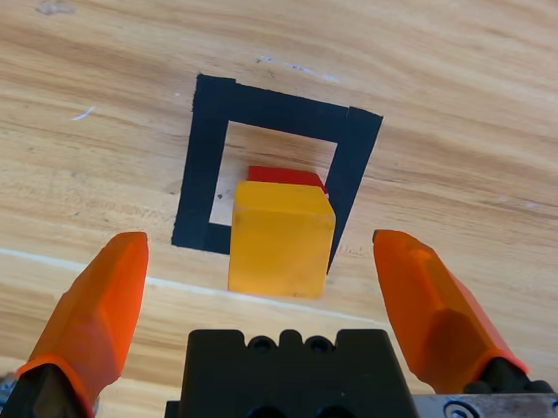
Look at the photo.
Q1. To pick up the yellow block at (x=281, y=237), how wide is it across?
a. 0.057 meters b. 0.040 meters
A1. b.

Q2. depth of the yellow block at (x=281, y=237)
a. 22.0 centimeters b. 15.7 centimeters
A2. b.

